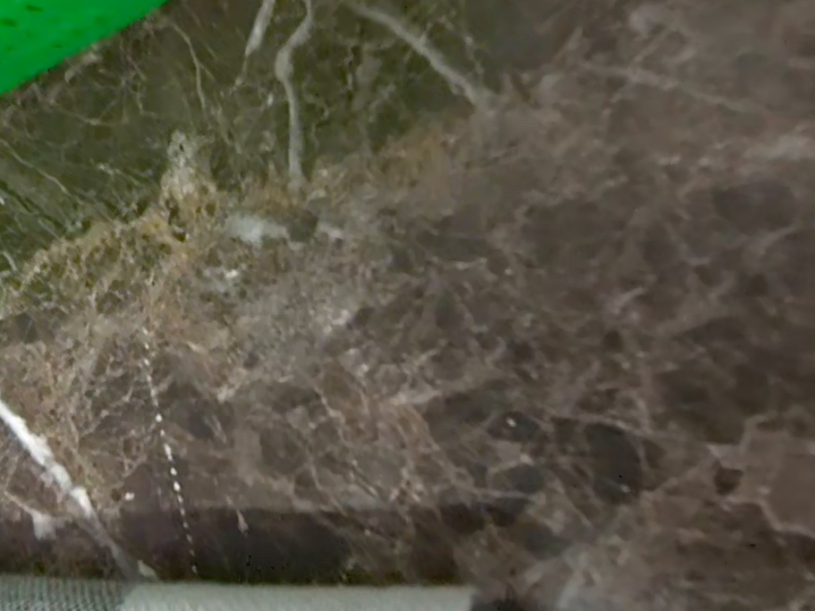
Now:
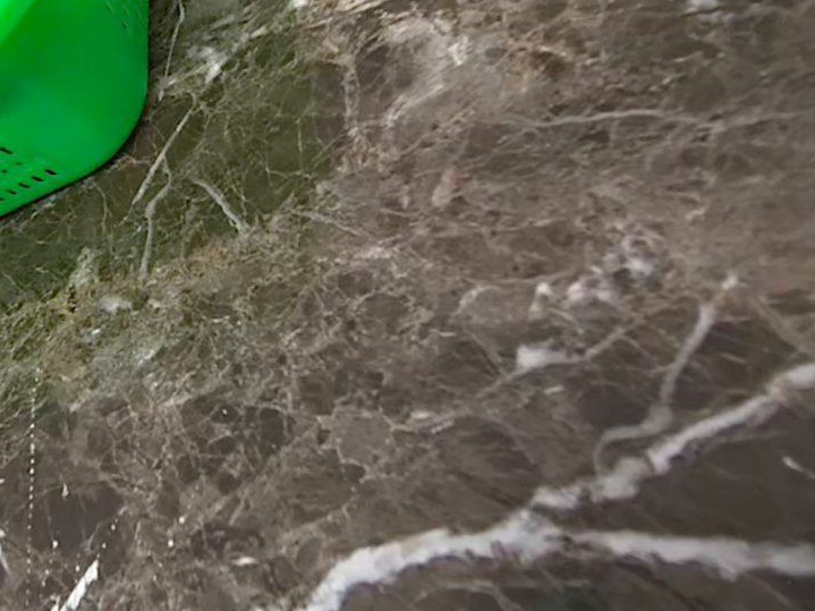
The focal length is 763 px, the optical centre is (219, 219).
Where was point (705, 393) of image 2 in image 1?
out of view
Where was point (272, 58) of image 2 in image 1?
out of view
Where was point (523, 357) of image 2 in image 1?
out of view
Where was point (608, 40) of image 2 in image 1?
out of view
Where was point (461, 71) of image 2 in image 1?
out of view
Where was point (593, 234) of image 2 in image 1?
out of view
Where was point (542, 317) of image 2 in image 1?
out of view
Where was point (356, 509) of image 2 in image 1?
out of view
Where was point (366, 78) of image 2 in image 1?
out of view
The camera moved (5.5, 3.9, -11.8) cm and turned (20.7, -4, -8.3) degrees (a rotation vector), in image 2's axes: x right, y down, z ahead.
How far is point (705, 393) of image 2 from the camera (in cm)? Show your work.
Match in image 1: out of view, so can't triangulate
Depth ≈ 17.1 cm
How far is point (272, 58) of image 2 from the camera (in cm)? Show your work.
Match in image 1: out of view, so can't triangulate
Depth ≈ 29.8 cm
